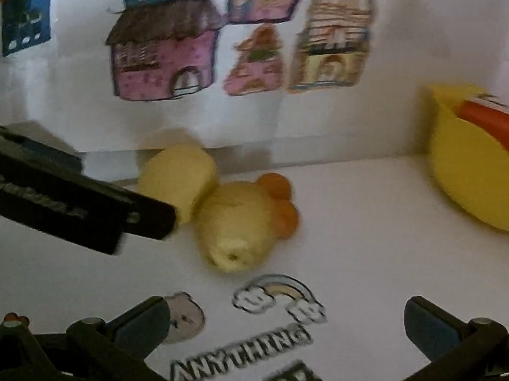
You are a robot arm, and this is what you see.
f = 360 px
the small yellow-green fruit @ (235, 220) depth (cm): 21.2
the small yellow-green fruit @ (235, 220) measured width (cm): 4.9
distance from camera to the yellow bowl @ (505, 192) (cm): 29.4
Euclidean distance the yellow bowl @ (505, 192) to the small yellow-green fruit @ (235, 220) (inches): 9.8
